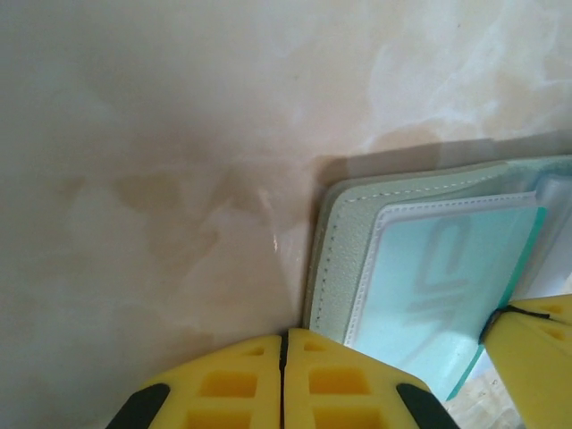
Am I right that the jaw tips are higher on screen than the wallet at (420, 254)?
no

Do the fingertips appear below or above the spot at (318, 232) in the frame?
below

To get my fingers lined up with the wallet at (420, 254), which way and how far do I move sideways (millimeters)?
right 35

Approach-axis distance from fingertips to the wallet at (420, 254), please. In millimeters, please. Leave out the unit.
8

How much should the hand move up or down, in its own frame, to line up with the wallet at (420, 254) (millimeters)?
up 24

